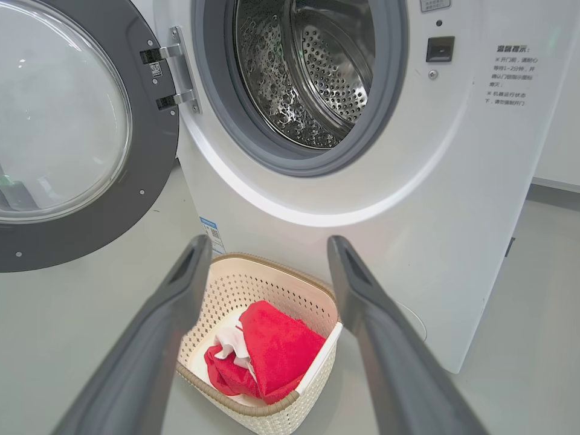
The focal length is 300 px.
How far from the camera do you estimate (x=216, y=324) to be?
51.2 cm

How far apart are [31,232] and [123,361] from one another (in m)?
0.43

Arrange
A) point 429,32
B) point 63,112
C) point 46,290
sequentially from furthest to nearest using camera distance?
1. point 46,290
2. point 63,112
3. point 429,32

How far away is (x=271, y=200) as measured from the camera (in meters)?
0.47

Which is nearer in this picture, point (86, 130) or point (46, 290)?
point (86, 130)

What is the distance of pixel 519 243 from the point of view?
2.167ft

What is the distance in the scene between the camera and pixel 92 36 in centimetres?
34.9

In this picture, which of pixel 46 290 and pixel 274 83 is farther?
pixel 46 290

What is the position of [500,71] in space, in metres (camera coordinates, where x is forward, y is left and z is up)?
(0.240, -0.155, 0.108)

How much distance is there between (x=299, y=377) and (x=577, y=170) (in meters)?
0.74

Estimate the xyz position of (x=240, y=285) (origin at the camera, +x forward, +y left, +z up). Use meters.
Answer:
(0.523, 0.092, -0.124)

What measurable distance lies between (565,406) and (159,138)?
2.177 feet

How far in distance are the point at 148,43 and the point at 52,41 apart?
11.4cm

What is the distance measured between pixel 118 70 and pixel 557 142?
2.778ft

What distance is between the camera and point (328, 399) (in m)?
0.41

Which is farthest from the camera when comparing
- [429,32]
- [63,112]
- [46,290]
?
[46,290]

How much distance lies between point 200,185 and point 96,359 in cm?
38.6

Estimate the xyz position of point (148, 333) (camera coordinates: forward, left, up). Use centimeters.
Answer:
(6.4, 3.3, -2.7)

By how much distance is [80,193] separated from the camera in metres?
0.38

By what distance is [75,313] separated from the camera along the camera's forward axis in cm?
61.2

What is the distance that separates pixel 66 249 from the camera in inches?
15.27

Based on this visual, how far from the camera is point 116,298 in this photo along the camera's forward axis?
25.48 inches

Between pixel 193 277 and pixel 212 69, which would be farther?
pixel 212 69
